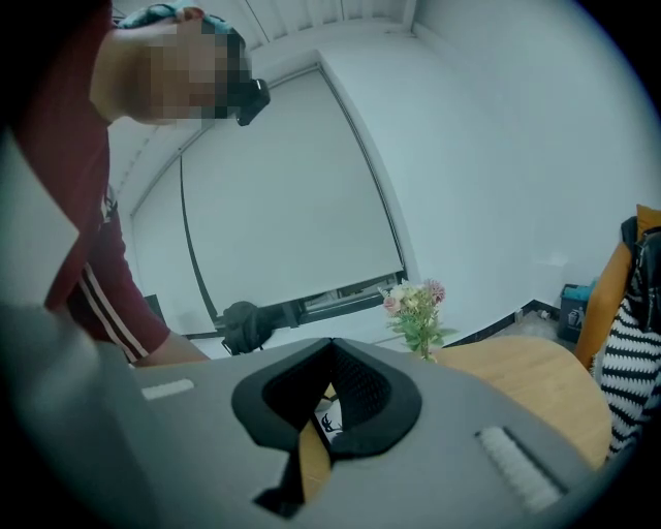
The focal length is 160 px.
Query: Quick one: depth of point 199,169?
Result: about 1153 mm
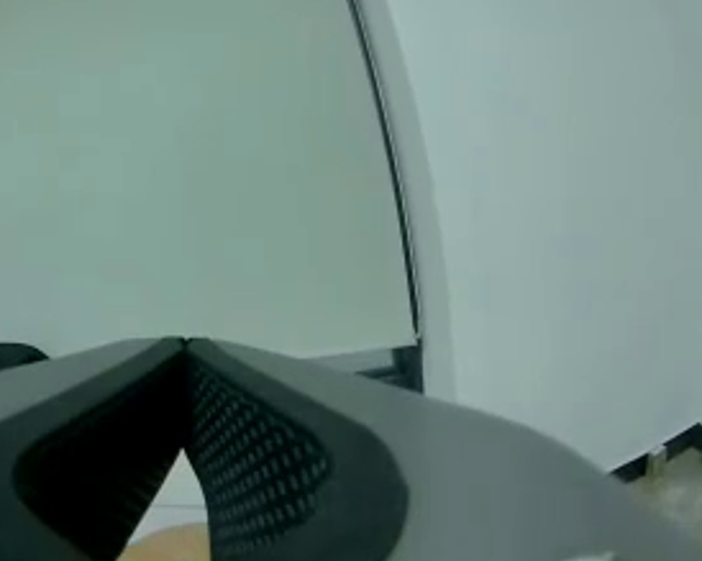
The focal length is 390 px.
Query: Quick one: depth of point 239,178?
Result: about 1056 mm
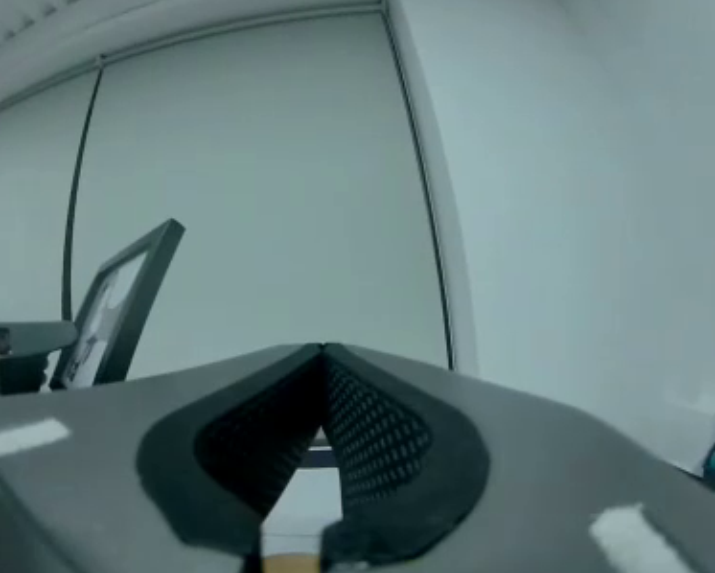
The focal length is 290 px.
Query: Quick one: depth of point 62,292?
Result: about 1070 mm
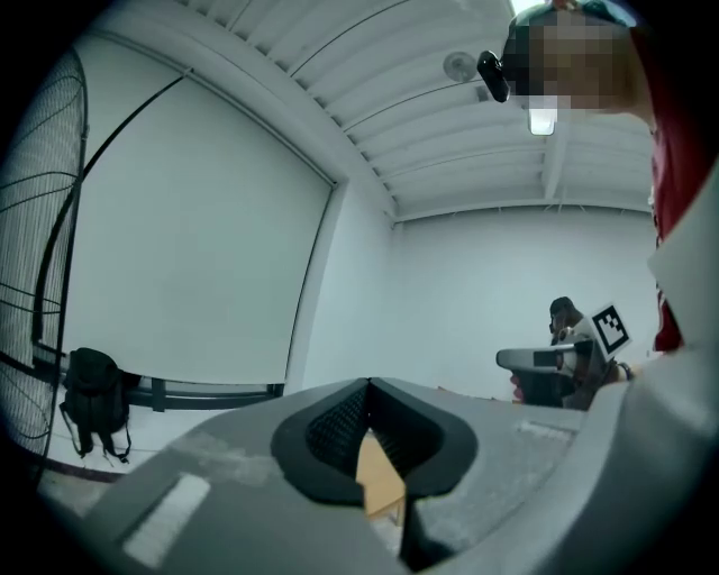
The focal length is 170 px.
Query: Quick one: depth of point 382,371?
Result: about 1885 mm
